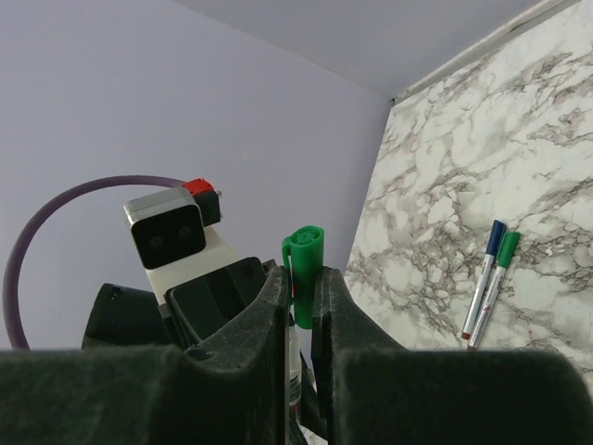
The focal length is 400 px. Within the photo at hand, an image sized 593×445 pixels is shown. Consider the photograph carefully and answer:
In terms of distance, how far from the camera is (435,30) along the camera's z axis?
643mm

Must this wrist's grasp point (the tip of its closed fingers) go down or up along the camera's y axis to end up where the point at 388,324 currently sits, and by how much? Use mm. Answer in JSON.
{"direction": "down", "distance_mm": 136}

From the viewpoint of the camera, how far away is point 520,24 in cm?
53.6

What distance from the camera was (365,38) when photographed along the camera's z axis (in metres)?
0.723

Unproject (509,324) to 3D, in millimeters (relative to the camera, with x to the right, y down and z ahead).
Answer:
(220, 106, 396)

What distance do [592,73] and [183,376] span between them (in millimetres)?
510

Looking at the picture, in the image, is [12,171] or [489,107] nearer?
[489,107]

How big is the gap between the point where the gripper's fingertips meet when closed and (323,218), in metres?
0.698

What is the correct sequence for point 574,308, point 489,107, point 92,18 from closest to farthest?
point 574,308
point 489,107
point 92,18

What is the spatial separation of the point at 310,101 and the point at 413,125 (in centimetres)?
23.2

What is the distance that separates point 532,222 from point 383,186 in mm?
379

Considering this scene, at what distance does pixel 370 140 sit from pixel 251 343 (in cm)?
84.7

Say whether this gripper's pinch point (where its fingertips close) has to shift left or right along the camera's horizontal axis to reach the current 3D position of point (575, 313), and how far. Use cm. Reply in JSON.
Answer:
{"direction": "right", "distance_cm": 24.2}

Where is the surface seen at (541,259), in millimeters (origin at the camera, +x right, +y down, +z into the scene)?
(247, 37, 384)

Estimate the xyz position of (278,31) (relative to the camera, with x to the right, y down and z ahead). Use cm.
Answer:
(-3.3, -37.1, 78.3)

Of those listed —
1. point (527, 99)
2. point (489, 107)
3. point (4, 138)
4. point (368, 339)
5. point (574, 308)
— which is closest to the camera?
point (368, 339)

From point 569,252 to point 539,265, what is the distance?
3.3 centimetres

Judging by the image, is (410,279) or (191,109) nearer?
(410,279)

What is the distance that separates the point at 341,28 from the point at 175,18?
1.033 ft

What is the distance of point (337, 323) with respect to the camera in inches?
3.52

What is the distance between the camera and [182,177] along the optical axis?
764mm

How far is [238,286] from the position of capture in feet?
0.817

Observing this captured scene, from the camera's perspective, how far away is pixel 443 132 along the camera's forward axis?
2.061ft

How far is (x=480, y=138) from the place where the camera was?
1.753 feet

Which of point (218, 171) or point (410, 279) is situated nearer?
point (410, 279)

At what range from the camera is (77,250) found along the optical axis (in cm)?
70.5

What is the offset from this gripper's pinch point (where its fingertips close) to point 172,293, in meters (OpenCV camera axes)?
(-0.076, 0.022, 0.091)
